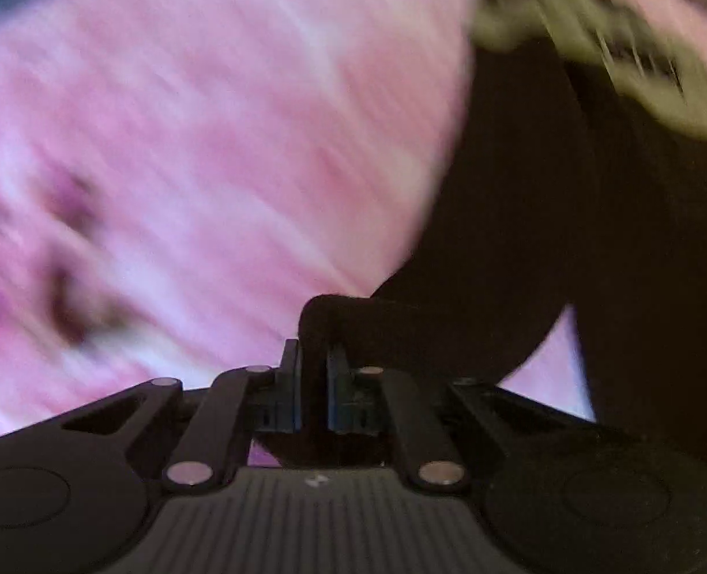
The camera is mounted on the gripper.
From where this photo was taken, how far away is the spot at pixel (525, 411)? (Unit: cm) 8.7
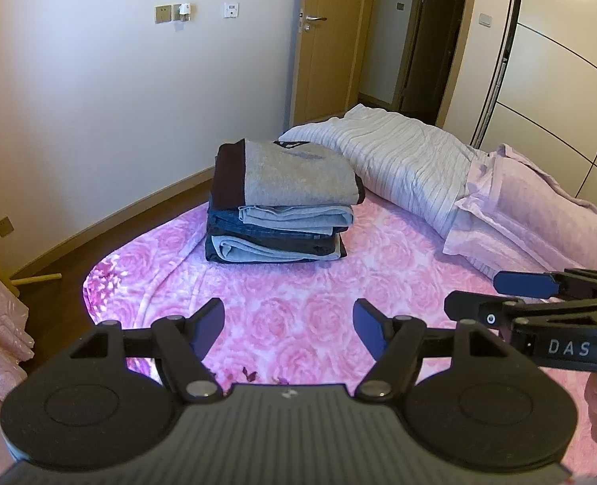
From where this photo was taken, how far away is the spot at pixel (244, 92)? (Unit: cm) 157.3
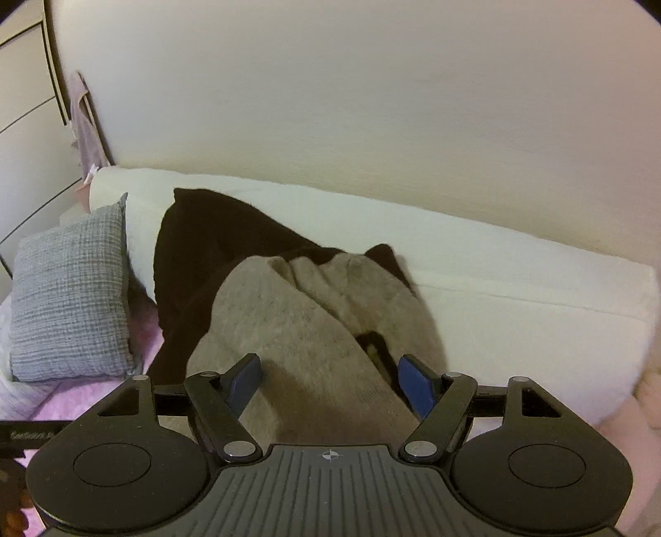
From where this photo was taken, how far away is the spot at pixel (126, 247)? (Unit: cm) 57.9
